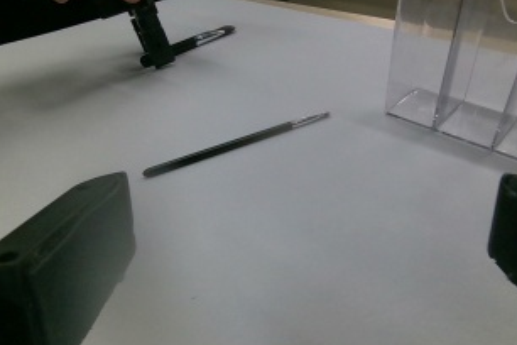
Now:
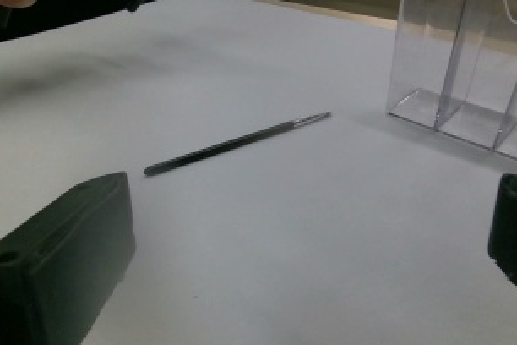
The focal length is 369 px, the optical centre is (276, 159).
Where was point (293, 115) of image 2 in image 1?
[292, 116]
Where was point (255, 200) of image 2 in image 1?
[255, 201]
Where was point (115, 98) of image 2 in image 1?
[115, 100]
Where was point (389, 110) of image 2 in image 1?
[388, 110]
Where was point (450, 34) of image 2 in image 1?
[448, 34]
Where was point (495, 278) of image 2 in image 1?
[494, 277]
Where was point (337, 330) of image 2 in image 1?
[335, 330]
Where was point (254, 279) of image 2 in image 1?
[253, 280]
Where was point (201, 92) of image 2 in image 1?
[201, 93]
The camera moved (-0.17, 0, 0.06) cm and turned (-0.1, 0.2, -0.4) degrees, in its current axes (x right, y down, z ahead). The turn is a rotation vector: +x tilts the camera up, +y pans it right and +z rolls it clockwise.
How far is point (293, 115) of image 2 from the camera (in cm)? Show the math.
Match in image 1: (292, 116)
Lens distortion: small
Corrected for the turn = (292, 116) rotated by (0.1, -0.2, 0.4) degrees = (291, 115)
Shift in x = 291 - 293 = -2 px, too small to triangulate
Estimated depth ~ 30.2 cm
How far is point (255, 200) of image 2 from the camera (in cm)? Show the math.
Match in image 1: (255, 201)
Lens distortion: small
Corrected for the turn = (255, 201) rotated by (0.1, -0.2, 0.4) degrees = (253, 200)
Shift in x = 253 - 255 = -2 px, too small to triangulate
Estimated depth ~ 22.5 cm
